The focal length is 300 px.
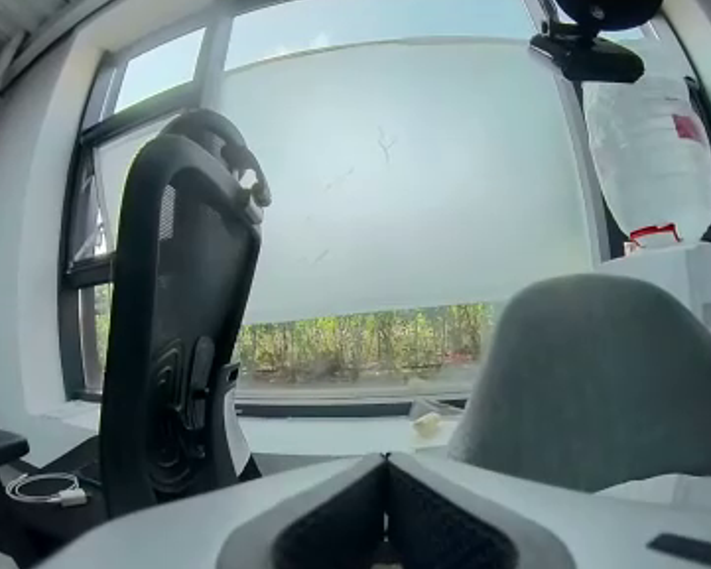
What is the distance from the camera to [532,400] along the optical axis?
268 mm

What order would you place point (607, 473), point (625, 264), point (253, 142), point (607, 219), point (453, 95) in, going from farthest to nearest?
point (253, 142) → point (453, 95) → point (607, 219) → point (625, 264) → point (607, 473)

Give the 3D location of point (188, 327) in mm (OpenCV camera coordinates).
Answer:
(-306, 75, 501)

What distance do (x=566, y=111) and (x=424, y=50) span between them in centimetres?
67.4

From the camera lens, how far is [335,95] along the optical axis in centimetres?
117.6

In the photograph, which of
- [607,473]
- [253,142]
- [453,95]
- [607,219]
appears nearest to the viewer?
[607,473]

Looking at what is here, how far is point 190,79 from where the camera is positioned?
1.259 metres

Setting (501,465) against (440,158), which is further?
(440,158)

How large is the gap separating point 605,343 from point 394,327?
2.789 ft

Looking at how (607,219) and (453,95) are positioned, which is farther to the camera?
(453,95)

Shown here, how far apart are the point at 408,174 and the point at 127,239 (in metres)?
1.002

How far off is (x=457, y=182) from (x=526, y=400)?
975 mm

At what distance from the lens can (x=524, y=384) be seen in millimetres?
272

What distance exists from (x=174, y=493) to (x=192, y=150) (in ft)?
1.712

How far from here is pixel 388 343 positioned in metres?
1.107

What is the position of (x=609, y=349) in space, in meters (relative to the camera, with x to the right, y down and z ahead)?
(0.294, 0.072, 0.269)

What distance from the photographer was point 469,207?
1.053m

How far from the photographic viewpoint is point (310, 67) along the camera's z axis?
1210 mm

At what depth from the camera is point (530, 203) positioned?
1014mm

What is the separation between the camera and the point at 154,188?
0.989 ft

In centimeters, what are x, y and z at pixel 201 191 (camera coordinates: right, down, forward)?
(-22.9, -13.9, 41.1)

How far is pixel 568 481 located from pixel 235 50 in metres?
2.001

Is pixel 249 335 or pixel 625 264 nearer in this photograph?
pixel 625 264
